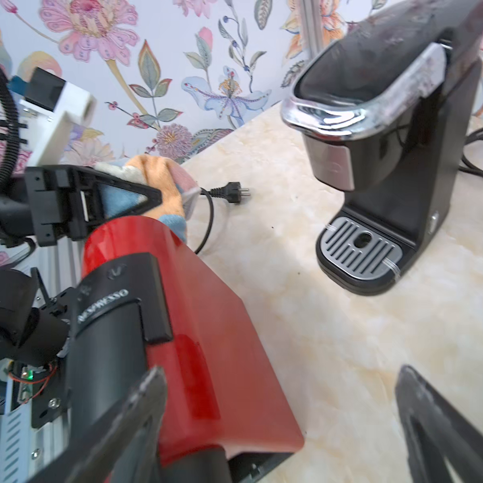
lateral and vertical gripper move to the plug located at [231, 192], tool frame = Left 3.7 inches and down 2.8 inches
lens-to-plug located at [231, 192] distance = 19.5 inches
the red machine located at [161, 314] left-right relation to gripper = Left
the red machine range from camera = 6.6 inches
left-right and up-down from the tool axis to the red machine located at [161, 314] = Left 2.9 inches and down 1.2 inches
